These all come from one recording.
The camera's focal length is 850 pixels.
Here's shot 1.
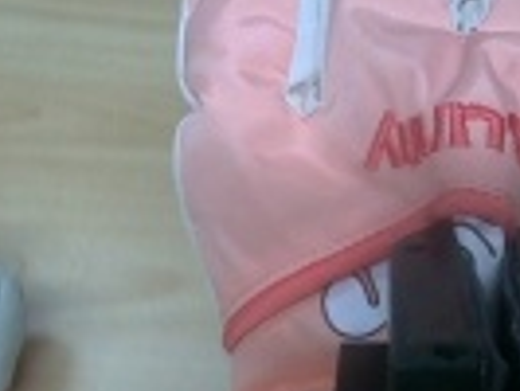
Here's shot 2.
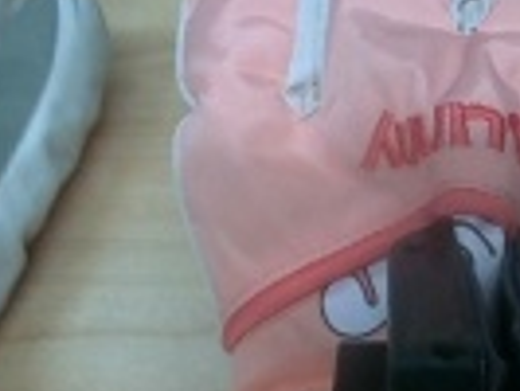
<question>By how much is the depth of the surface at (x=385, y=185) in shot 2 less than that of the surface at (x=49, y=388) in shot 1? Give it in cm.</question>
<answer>12.3 cm.</answer>
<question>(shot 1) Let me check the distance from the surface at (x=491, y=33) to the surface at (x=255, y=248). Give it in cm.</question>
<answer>5.0 cm.</answer>
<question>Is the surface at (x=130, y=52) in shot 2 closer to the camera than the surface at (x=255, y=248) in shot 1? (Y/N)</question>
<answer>N.</answer>
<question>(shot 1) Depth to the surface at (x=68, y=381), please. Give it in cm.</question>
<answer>25.3 cm.</answer>
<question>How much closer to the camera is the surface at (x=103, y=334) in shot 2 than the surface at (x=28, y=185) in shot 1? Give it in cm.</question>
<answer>10.3 cm.</answer>
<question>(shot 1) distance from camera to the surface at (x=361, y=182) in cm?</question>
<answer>13.2 cm.</answer>
